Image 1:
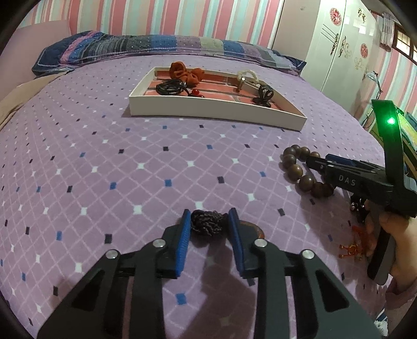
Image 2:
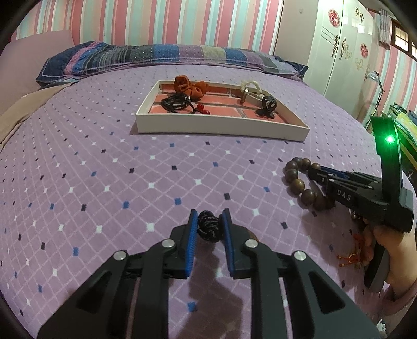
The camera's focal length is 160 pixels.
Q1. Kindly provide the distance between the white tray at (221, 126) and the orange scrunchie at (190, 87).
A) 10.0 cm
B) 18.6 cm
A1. B)

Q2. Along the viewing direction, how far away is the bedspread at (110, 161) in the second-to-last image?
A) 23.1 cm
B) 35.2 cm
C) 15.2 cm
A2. C)

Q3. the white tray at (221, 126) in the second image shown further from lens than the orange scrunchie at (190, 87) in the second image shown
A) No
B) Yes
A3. A)

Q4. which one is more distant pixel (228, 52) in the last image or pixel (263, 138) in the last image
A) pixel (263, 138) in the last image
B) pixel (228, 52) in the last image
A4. B)

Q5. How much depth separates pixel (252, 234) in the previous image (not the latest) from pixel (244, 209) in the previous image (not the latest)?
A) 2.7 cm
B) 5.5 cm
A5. B)

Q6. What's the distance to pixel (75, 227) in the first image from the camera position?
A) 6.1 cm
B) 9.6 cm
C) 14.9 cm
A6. B)

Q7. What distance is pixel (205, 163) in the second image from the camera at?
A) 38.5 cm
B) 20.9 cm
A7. B)

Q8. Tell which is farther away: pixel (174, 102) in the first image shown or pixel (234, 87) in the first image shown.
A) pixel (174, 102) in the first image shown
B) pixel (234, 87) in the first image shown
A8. B)

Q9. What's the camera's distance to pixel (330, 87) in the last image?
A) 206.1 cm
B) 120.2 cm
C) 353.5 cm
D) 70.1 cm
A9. B)

